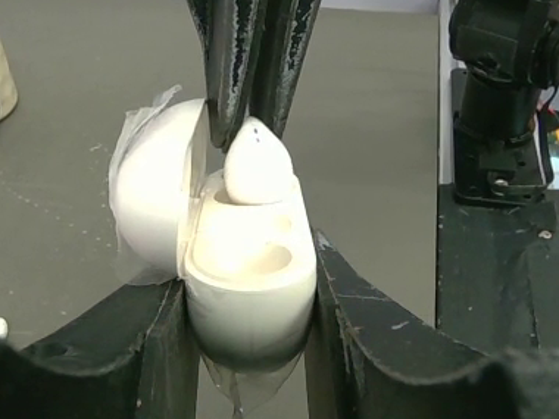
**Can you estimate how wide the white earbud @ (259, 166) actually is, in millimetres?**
I'd say 15 mm.

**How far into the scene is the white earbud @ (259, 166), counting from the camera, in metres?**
Close to 0.13 m.

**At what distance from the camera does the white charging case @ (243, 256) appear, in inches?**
Roughly 4 in.

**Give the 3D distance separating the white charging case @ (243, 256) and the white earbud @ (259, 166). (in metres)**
They're about 0.03 m apart.

